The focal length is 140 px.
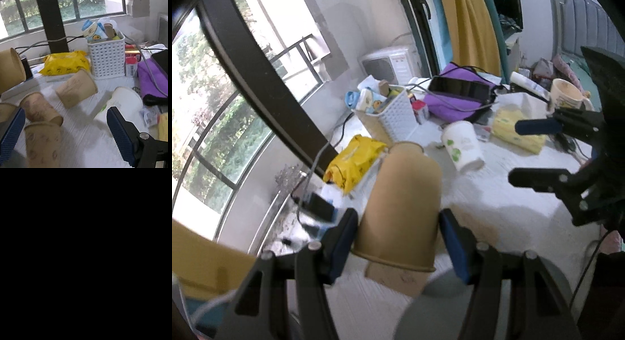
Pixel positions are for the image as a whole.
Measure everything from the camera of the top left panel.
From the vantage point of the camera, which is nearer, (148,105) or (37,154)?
(37,154)

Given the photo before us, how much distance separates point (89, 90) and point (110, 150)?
147 millimetres

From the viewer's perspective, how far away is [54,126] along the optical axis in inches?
9.09

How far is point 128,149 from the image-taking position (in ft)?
0.250

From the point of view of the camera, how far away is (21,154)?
23.2 cm

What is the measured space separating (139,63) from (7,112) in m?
0.360

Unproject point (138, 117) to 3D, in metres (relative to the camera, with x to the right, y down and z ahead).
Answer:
(0.120, 0.074, 0.269)

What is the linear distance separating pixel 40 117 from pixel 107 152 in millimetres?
158

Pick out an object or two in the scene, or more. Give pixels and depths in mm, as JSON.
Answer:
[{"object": "standing brown cup", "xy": [43, 148], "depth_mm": 197}]

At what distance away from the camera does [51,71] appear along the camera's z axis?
0.380 meters

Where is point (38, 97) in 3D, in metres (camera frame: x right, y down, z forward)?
(-0.099, 0.031, 0.280)

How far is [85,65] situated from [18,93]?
22.2cm

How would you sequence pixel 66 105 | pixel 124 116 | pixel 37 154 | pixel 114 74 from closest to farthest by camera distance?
pixel 37 154 < pixel 124 116 < pixel 66 105 < pixel 114 74

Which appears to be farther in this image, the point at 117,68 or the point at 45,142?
the point at 117,68

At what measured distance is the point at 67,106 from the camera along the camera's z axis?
305mm

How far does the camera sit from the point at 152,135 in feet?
0.762

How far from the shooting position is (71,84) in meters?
0.303

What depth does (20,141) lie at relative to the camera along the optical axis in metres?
0.255
